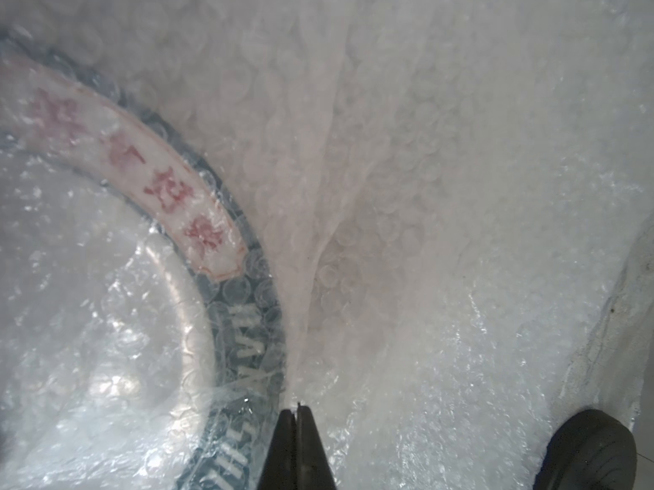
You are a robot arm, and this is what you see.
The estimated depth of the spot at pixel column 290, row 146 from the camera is 11.5cm.
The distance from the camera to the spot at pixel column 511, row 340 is 19.6cm.
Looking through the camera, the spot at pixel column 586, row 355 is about 23.8cm away.
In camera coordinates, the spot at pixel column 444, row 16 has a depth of 14.3cm.
